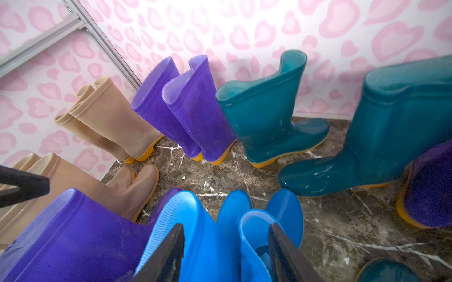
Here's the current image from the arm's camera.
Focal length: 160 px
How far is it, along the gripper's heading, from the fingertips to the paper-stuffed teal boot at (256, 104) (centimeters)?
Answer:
21.1
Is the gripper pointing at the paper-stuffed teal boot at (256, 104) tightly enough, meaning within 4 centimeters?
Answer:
No
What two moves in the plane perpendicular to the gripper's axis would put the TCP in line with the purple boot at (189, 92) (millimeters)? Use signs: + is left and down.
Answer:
75, -27
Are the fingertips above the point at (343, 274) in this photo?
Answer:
Yes
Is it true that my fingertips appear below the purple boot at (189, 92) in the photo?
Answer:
Yes
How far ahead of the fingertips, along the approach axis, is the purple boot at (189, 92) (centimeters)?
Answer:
27.2
